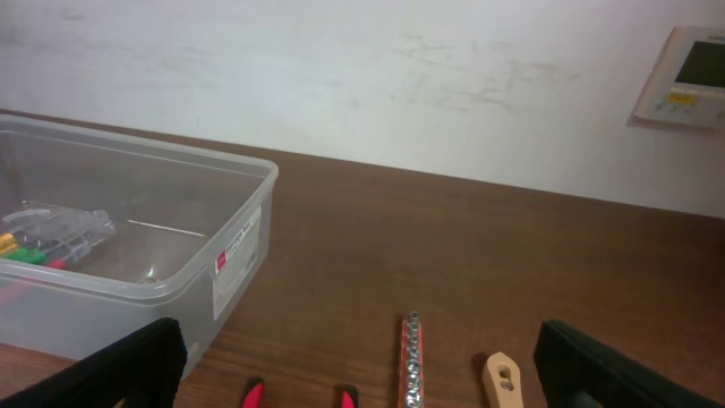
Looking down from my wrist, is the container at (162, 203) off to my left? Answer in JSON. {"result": true}
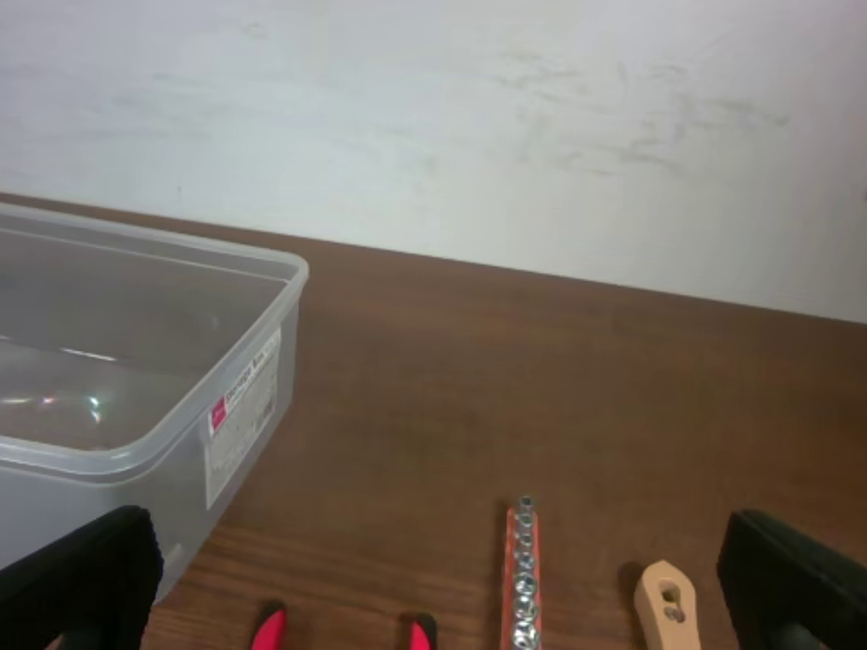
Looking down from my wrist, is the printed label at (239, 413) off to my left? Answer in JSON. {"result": true}
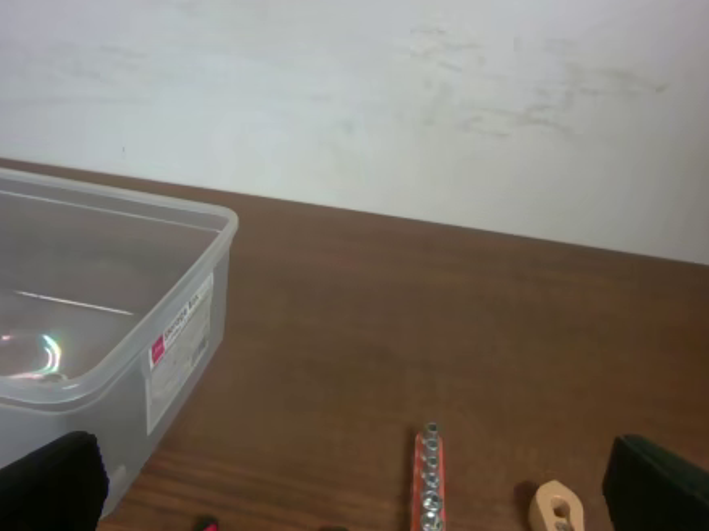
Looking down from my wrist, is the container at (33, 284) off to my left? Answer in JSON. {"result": true}
